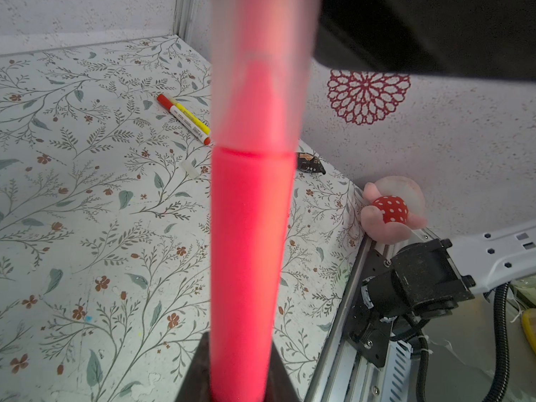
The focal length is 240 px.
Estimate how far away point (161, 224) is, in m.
0.360
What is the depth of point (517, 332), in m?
0.517
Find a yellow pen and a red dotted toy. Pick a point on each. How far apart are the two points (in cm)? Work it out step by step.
Yellow pen: at (200, 124), depth: about 49.0 cm
Red dotted toy: at (391, 206), depth: about 48.9 cm
Gap across the image: about 42.5 cm
Depth gap = 49.0 - 48.9 = 0.1 cm
Distance = sqrt(gap across the image^2 + depth gap^2) = sqrt(42.5^2 + 0.1^2) = 42.5 cm
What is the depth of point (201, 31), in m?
0.704
